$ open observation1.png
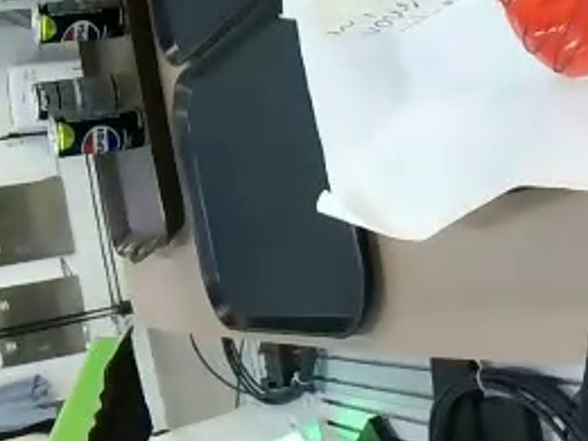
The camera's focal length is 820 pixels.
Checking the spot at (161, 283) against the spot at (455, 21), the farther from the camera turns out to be the spot at (161, 283).
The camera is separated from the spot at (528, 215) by forty-two centimetres.
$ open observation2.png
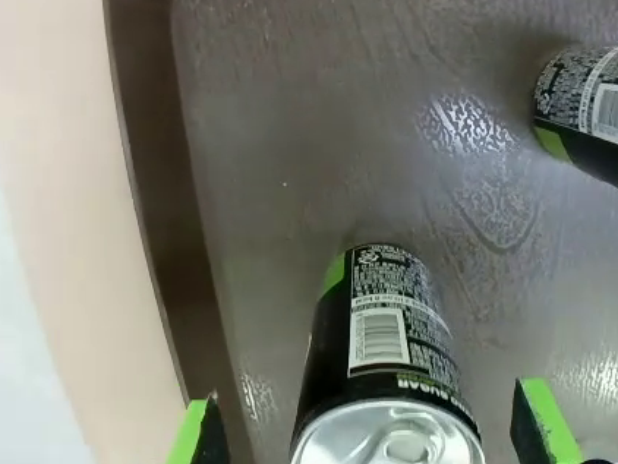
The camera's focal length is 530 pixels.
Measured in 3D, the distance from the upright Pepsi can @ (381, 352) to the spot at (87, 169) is seventeen centimetres.
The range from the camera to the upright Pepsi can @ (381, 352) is fourteen centimetres.
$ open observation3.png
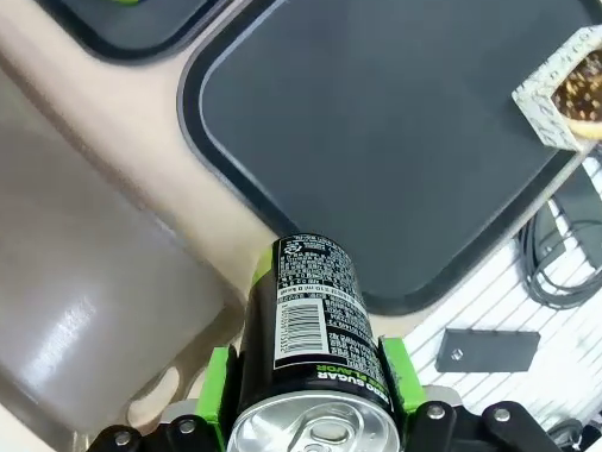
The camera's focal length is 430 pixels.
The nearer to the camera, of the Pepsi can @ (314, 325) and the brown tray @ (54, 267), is the Pepsi can.
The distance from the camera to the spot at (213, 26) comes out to twenty-nine centimetres.
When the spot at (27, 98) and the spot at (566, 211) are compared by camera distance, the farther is the spot at (566, 211).
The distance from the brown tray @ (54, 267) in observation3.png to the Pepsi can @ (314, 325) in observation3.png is twenty-nine centimetres.
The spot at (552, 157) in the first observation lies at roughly thirty-six centimetres from the camera.
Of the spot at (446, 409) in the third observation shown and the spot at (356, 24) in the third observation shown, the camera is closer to the spot at (446, 409) in the third observation shown.
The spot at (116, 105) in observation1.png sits one hundred six centimetres from the camera.
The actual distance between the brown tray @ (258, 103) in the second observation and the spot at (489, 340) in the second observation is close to fifteen centimetres.
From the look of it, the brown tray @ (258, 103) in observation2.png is twenty-two centimetres from the camera.
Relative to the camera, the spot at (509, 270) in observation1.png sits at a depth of forty-five centimetres.
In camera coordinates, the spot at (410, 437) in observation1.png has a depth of eighty-seven centimetres.
